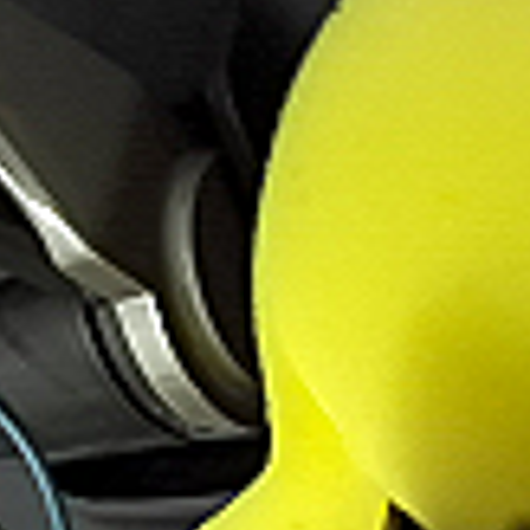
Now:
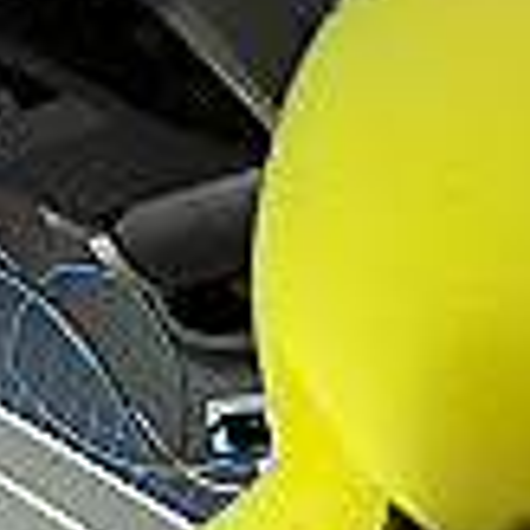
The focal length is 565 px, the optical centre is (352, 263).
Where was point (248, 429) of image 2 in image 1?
out of view
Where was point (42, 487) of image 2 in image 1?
out of view
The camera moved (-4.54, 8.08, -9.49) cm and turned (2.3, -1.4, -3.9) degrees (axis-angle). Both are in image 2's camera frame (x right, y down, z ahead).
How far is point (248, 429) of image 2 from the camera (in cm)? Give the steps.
Match in image 1: out of view, so can't triangulate
Depth ≈ 43.6 cm
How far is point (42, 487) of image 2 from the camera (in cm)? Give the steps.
Match in image 1: out of view, so can't triangulate
Depth ≈ 94.5 cm
